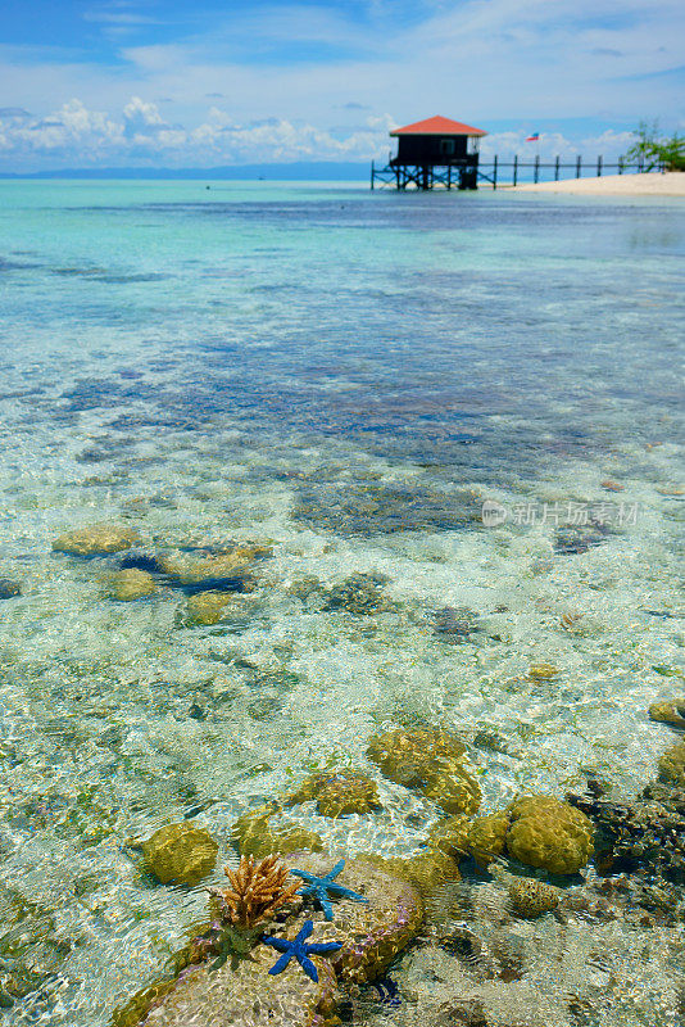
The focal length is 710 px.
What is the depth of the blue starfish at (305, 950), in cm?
230.9
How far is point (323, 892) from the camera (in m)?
2.551
